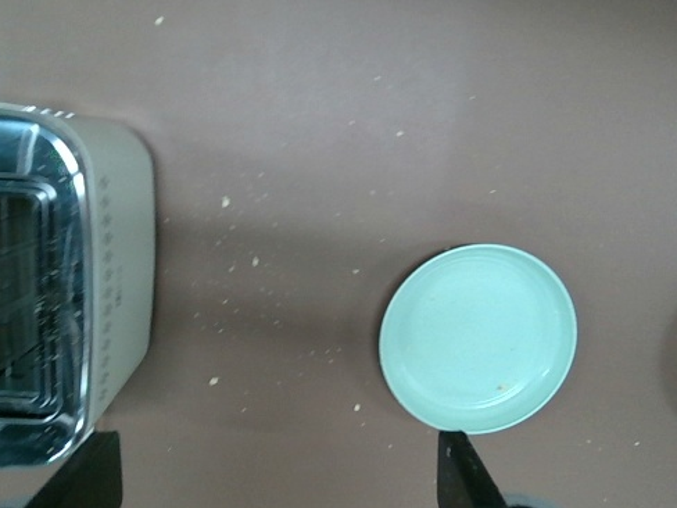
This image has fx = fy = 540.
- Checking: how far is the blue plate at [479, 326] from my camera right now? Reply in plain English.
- That's 55 cm.
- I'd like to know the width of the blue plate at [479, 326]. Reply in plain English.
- I'd say 20 cm.
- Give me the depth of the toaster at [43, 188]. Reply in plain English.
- Roughly 34 cm.
